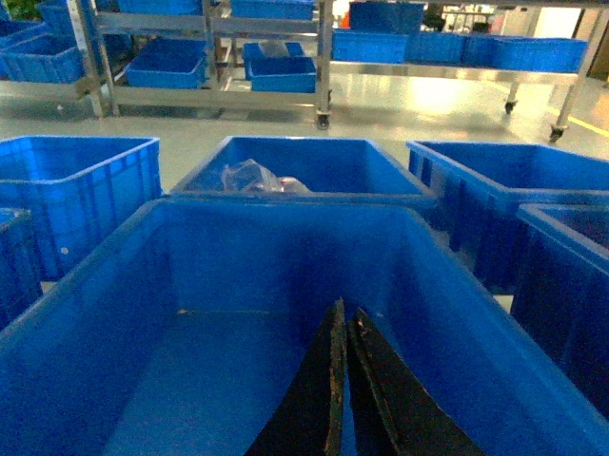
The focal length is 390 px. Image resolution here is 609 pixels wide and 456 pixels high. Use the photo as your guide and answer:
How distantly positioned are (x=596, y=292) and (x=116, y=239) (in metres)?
0.463

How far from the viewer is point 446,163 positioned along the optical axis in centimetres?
69.6

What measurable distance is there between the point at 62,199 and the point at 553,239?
2.098 feet

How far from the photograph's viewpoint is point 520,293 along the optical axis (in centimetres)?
49.7

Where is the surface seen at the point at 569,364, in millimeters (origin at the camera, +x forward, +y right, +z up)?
(402, 271, -138)

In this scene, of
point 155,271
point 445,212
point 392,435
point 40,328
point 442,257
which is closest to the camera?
point 392,435

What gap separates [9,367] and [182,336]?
25.8 cm

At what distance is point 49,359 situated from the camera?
0.807ft

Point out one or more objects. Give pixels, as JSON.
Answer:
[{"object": "clear plastic bag", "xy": [252, 175]}]

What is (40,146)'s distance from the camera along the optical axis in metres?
0.887

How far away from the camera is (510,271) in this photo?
545 millimetres

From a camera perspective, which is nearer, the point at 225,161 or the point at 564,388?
the point at 564,388

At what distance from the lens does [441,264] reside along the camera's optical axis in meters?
0.352

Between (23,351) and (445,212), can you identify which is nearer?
(23,351)

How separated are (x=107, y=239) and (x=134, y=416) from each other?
0.560 feet

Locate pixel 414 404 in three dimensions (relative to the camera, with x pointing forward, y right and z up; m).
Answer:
(0.068, 0.018, -0.030)

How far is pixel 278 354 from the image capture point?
0.446 meters

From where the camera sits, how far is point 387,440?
0.062 meters
